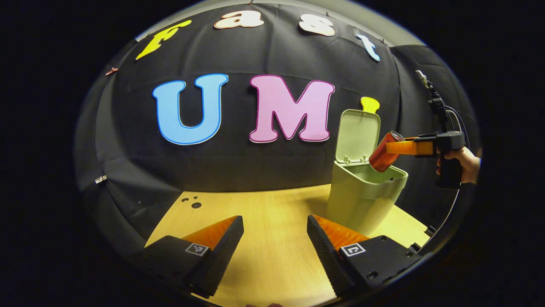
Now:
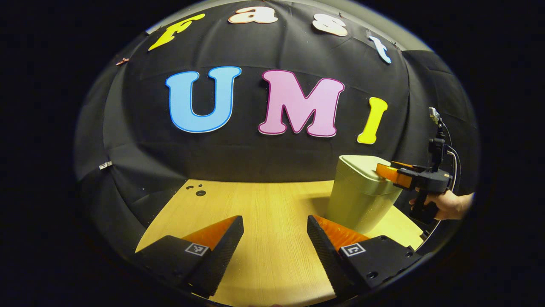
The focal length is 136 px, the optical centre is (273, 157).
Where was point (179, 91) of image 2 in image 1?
[166, 102]
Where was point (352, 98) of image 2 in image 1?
[343, 99]
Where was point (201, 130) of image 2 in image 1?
[191, 142]
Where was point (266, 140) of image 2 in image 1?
[258, 149]
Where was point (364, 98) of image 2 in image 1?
[355, 99]
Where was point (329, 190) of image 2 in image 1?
[326, 193]
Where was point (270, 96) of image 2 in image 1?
[259, 102]
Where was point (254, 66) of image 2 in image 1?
[241, 72]
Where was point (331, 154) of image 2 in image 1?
[326, 158]
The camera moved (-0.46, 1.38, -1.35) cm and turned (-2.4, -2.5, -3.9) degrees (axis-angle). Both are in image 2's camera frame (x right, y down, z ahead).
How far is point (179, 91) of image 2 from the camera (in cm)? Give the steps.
In image 1: (166, 102)
Lens distortion: too large to triangulate
Depth ≈ 39.3 cm
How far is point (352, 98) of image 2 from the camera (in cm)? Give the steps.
In image 1: (343, 99)
Lens distortion: too large to triangulate
Depth ≈ 49.9 cm
